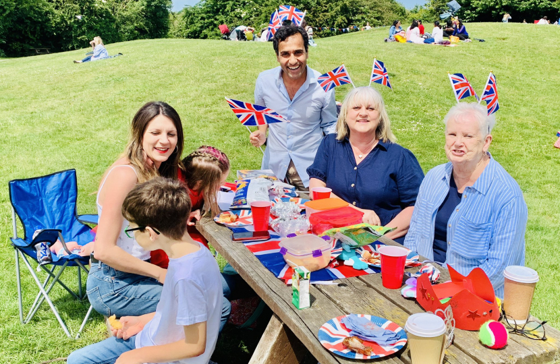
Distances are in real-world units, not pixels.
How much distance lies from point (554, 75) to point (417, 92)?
20.3 ft

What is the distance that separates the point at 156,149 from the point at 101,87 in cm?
1146

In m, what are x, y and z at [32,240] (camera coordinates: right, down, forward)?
(-1.84, 0.43, 3.39)

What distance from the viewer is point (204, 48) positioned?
17766mm

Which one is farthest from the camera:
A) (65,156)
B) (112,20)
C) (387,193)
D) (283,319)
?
(112,20)

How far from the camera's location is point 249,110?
13.0 feet

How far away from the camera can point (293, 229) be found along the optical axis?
277 cm

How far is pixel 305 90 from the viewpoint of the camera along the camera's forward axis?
4.20 meters

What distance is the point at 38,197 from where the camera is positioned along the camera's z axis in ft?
13.0

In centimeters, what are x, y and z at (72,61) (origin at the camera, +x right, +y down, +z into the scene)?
(-859, -501, 1884)

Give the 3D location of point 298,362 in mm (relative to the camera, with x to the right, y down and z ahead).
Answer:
(91, 881, 2223)

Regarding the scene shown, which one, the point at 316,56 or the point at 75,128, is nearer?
the point at 75,128

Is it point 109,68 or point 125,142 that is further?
point 109,68

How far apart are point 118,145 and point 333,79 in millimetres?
5815

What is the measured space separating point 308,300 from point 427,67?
45.8 feet

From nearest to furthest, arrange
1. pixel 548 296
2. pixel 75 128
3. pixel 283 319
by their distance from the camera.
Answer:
pixel 283 319 → pixel 548 296 → pixel 75 128

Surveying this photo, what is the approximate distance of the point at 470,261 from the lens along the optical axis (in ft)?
8.63

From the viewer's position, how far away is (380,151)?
3.47m

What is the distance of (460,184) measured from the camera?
286 cm

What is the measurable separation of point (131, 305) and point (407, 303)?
161 centimetres

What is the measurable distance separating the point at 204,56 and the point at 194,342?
49.2ft

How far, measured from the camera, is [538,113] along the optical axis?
460 inches

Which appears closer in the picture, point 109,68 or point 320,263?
point 320,263
